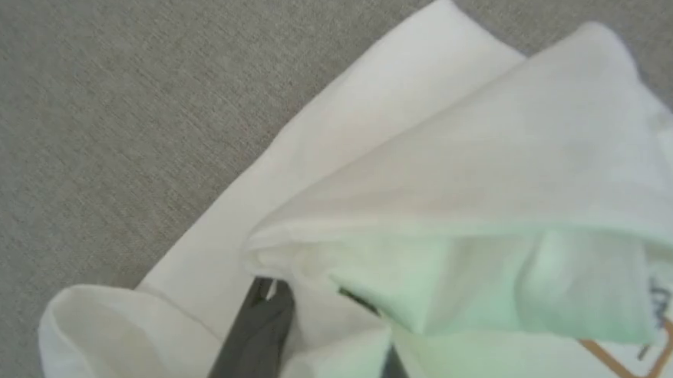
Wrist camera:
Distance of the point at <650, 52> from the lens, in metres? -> about 0.14m
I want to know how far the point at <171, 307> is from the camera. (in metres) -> about 0.12m
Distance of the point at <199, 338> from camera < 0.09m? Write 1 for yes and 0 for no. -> 0
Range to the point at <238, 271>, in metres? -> about 0.13m
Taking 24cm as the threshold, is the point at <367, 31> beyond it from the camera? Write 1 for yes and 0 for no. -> 0
